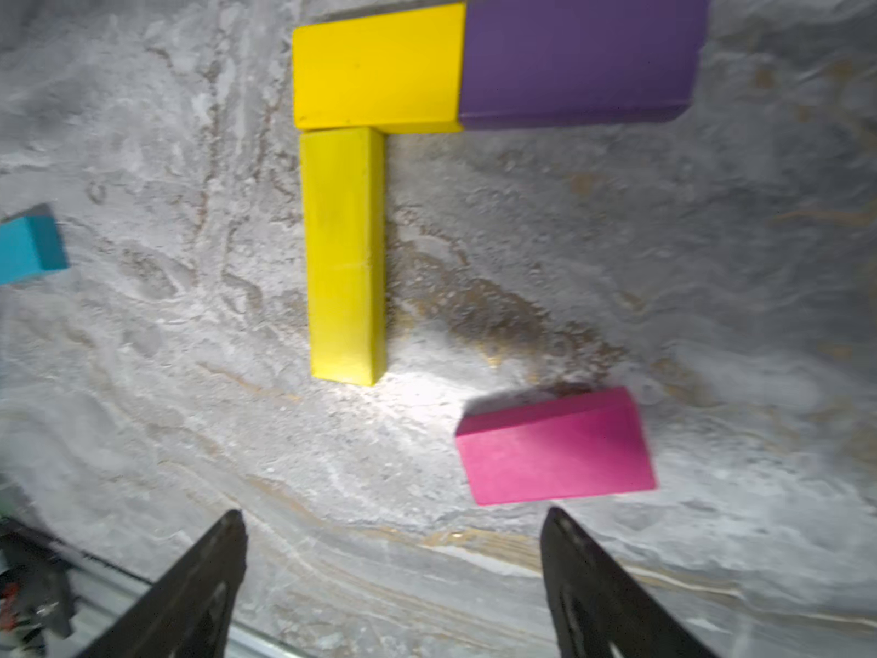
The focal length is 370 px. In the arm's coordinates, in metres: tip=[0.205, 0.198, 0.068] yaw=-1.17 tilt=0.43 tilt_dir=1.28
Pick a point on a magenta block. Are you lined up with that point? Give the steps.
Magenta block: pixel (553, 447)
Spot straight below the gripper: (451, 422)
Error right in the picture ≈ 0.039 m
Error up in the picture ≈ 0.005 m, ignoring height (the point only appears below the landing spot because of the viewpoint)
Picture right, in the arm's axes = (cos(yaw), sin(yaw)) = (cos(-1.17), sin(-1.17)) = (0.390, -0.921)
Picture up, in the arm's axes = (-sin(yaw), cos(yaw)) = (0.921, 0.390)
Move = error right × picture right + error up × picture up = 0.039 × (0.390, -0.921) + 0.005 × (0.921, 0.390) = (0.020, -0.034) m
Target = tip + move = (0.205, 0.198) + (0.020, -0.034) = (0.225, 0.164) m
Distance to move = √(0.020² + (-0.034)²) = 0.039 m
Lined up (within 0.02 m)? 0.039 ≥ 0.02, so no
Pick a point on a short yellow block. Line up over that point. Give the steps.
Short yellow block: pixel (376, 66)
Spot straight below the gripper: (451, 422)
Error right in the picture ≈ -0.024 m
Error up in the picture ≈ 0.122 m
Picture right, in the arm's axes = (cos(yaw), sin(yaw)) = (cos(-1.17), sin(-1.17)) = (0.390, -0.921)
Picture up, in the arm's axes = (-sin(yaw), cos(yaw)) = (0.921, 0.390)
Move = error right × picture right + error up × picture up = -0.024 × (0.390, -0.921) + 0.122 × (0.921, 0.390) = (0.103, 0.070) m
Target = tip + move = (0.205, 0.198) + (0.103, 0.070) = (0.308, 0.268) m
Distance to move = √(0.103² + 0.070²) = 0.125 m
Lined up before the move (within 0.02 m)? 0.125 ≥ 0.02, so no
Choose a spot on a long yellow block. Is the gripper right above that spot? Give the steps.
Long yellow block: pixel (345, 256)
Spot straight below the gripper: (451, 422)
Error right in the picture ≈ -0.039 m
Error up in the picture ≈ 0.063 m
Picture right, in the arm's axes = (cos(yaw), sin(yaw)) = (cos(-1.17), sin(-1.17)) = (0.390, -0.921)
Picture up, in the arm's axes = (-sin(yaw), cos(yaw)) = (0.921, 0.390)
Move = error right × picture right + error up × picture up = -0.039 × (0.390, -0.921) + 0.063 × (0.921, 0.390) = (0.043, 0.060) m
Target = tip + move = (0.205, 0.198) + (0.043, 0.060) = (0.248, 0.258) m
Distance to move = √(0.043² + 0.060²) = 0.074 m
Lined up (within 0.02 m)? 0.074 ≥ 0.02, so no
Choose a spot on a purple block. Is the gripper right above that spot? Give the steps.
Purple block: pixel (579, 56)
Spot straight below the gripper: (451, 422)
Error right in the picture ≈ 0.037 m
Error up in the picture ≈ 0.116 m
Picture right, in the arm's axes = (cos(yaw), sin(yaw)) = (cos(-1.17), sin(-1.17)) = (0.390, -0.921)
Picture up, in the arm's axes = (-sin(yaw), cos(yaw)) = (0.921, 0.390)
Move = error right × picture right + error up × picture up = 0.037 × (0.390, -0.921) + 0.116 × (0.921, 0.390) = (0.121, 0.011) m
Target = tip + move = (0.205, 0.198) + (0.121, 0.011) = (0.326, 0.209) m
Distance to move = √(0.121² + 0.011²) = 0.121 m
Lined up (within 0.02 m)? 0.121 ≥ 0.02, so no
